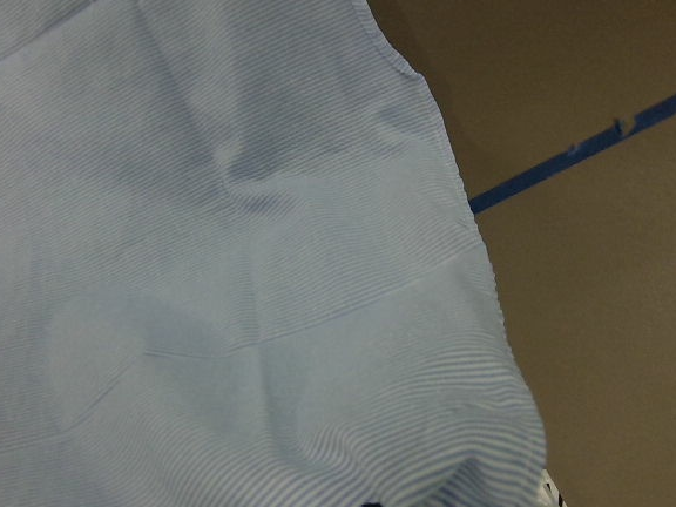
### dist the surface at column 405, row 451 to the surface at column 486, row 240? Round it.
20 cm.

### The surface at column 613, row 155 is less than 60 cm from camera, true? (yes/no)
Yes.

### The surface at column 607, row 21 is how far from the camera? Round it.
29 cm.

